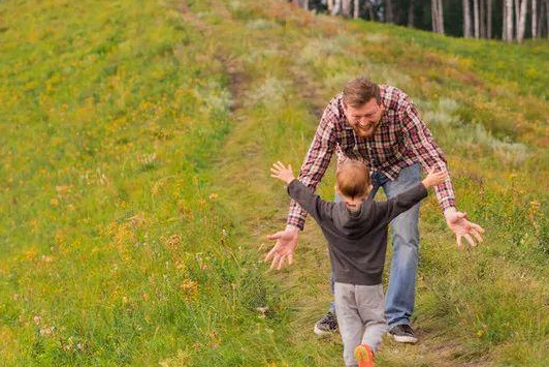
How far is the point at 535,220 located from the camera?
928cm

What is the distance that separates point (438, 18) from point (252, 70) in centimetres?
4789

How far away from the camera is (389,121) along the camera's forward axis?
6.23 m

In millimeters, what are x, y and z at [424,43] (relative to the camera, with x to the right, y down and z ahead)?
(7857, -7289, 38825)

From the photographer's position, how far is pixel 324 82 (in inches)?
697

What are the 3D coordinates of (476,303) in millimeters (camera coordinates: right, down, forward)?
(1802, 1068, 6686)

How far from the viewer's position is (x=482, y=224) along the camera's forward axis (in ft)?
30.0

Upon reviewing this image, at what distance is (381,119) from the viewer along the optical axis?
20.2 feet

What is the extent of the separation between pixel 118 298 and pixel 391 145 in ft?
13.1

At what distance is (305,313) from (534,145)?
10.6 meters

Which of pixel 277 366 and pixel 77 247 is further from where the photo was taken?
pixel 77 247

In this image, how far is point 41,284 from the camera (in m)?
10.3

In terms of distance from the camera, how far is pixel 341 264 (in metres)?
5.83

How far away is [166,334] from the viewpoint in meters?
7.50

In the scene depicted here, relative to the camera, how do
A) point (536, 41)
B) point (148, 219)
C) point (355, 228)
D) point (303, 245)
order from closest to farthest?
point (355, 228), point (303, 245), point (148, 219), point (536, 41)

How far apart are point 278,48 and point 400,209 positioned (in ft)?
55.7

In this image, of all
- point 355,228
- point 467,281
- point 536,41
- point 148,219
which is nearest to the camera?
point 355,228

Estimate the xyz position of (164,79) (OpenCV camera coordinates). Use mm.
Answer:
(-2849, -2724, 19835)

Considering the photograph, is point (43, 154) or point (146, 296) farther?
point (43, 154)

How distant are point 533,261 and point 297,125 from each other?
6454 millimetres

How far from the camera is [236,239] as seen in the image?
9.55m

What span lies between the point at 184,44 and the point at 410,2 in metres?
58.3

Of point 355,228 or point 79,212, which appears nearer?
point 355,228
